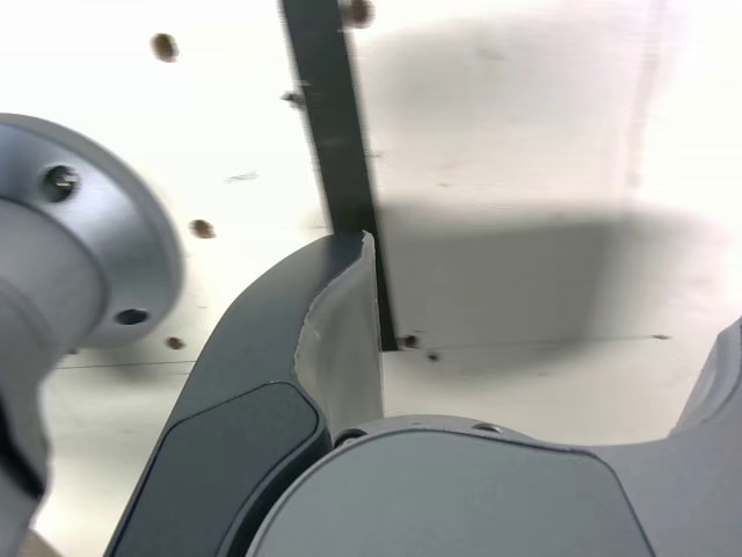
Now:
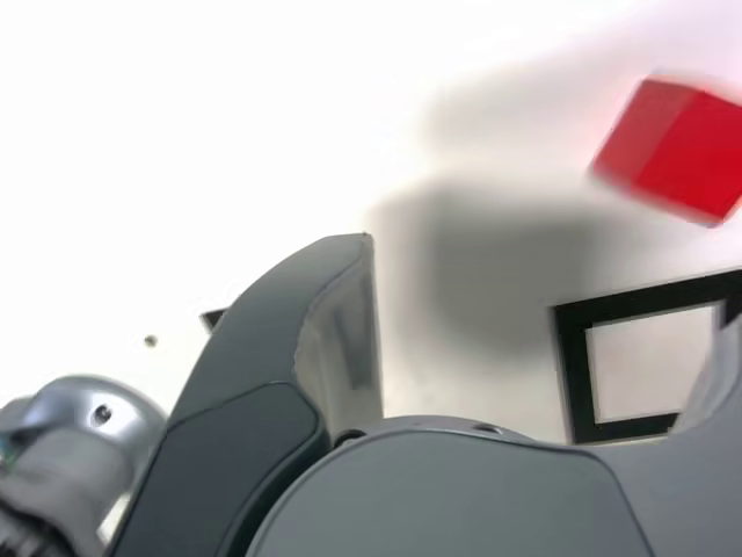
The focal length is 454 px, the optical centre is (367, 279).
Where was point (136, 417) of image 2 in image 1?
[120, 203]
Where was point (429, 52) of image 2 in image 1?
out of view
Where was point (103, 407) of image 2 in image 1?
[63, 171]
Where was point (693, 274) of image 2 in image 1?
out of view
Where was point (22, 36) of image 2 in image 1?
out of view
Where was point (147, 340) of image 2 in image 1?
[161, 46]
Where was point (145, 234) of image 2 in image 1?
out of view
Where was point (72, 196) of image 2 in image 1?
out of view
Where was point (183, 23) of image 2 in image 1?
out of view
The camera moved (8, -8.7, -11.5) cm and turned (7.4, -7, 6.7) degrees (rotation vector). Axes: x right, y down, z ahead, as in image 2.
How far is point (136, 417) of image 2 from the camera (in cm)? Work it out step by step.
Match in image 1: (120, 203)
Lens distortion: small
Corrected for the turn = (120, 203) rotated by (-7.4, 7, -6.7) degrees = (186, 289)
Disparity in y = 289 - 417 = -128 px
Pixels from centre = 289 - 279 = 10 px
Depth = (focal length × move down - pixels from centre × move ahead) / disparity = (454 × (-8.7) - 10 × (-11.5)) / (-128) = (-3949.8 - (-115)) / (-128) = -3834.8 / (-128) = 30.0 cm
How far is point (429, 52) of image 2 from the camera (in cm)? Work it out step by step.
Match in image 1: out of view, so can't triangulate
Depth by eye ≈ 18.7 cm
